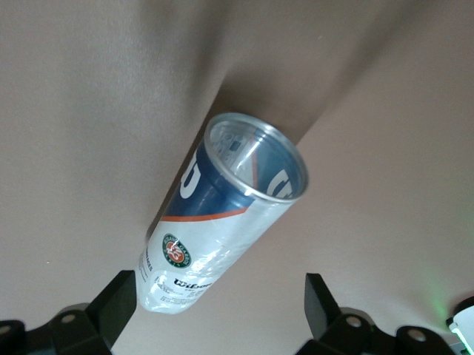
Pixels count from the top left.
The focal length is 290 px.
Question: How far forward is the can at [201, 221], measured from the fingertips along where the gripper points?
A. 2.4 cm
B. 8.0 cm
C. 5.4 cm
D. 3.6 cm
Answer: A

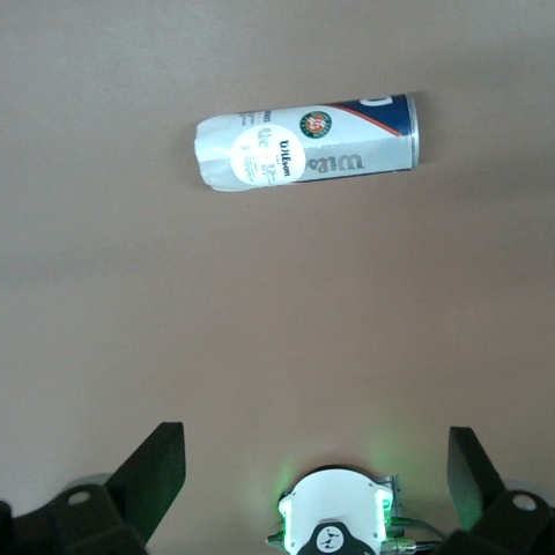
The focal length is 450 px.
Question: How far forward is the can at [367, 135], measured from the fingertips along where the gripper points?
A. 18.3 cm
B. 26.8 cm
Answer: B

